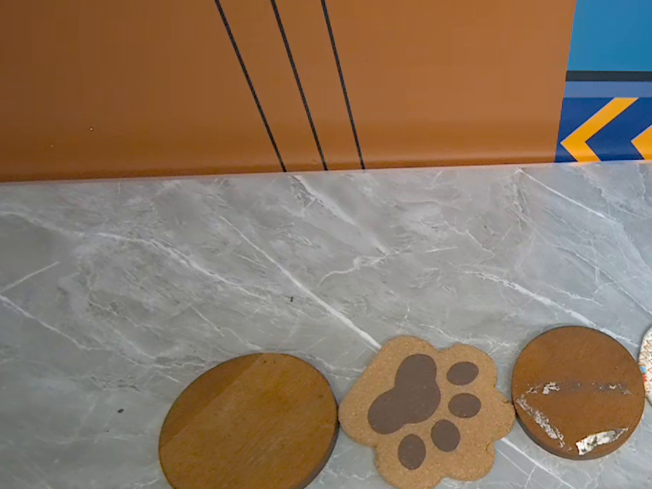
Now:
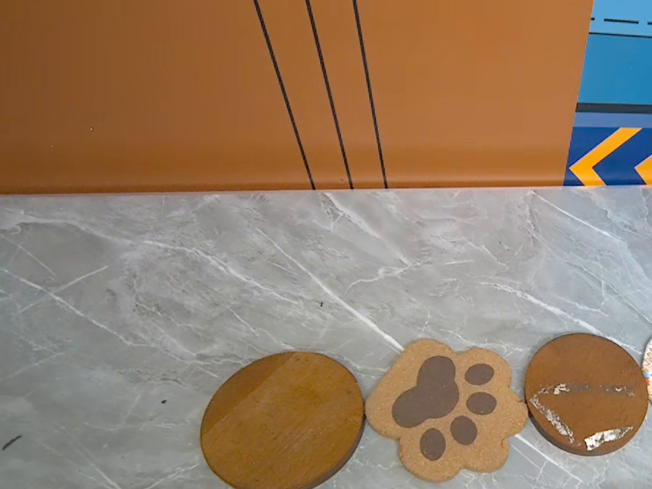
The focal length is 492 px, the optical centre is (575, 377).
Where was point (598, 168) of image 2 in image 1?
[591, 142]
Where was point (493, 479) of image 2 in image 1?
[477, 487]
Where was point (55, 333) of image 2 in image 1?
[2, 338]
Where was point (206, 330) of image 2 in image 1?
[166, 330]
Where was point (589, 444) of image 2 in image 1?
[581, 448]
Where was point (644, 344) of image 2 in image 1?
[640, 336]
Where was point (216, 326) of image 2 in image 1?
[177, 326]
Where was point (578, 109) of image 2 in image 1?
[568, 77]
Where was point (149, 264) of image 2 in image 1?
[104, 259]
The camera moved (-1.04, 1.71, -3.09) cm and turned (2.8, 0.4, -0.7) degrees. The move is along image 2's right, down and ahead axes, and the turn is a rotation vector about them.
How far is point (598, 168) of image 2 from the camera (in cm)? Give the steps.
In image 1: (591, 142)
Lens distortion: small, but non-square pixels can throw off triangulation
Depth ≈ 58.9 cm
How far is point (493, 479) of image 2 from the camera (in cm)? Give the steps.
In image 1: (477, 487)
Lens distortion: small
Corrected for the turn = (477, 487) rotated by (-2.8, -0.4, 0.7) degrees = (471, 511)
Parallax in y = 511 - 479 = 32 px
Pixels from centre = 511 - 377 = 134 px
Depth = (focal length × move down - pixels from centre × move ahead) / parallax = (492 × 1.71 - 134 × (-3.09)) / 32 = (841.32 - (-414.06)) / 32 = 1255.38 / 32 = 39.2 cm
